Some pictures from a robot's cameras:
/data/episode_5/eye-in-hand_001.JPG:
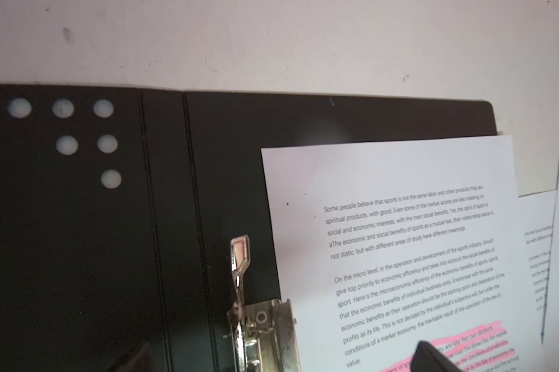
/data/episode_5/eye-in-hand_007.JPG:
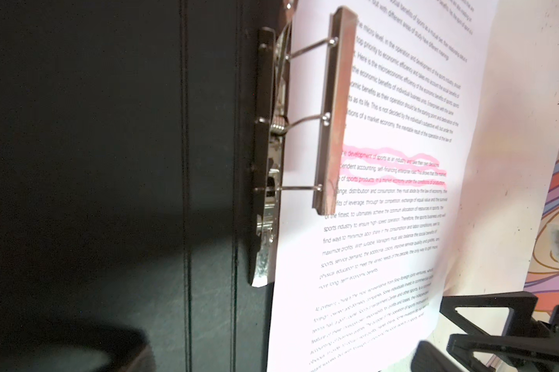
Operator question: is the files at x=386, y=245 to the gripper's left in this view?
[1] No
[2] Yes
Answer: 1
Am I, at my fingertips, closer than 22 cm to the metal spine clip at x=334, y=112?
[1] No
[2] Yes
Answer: 2
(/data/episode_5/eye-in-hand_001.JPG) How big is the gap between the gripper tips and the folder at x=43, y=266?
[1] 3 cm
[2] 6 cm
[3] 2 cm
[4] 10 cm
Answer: 4
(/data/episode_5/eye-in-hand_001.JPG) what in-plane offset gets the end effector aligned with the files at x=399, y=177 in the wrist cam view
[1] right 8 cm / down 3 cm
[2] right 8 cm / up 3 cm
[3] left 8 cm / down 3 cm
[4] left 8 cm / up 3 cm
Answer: 2
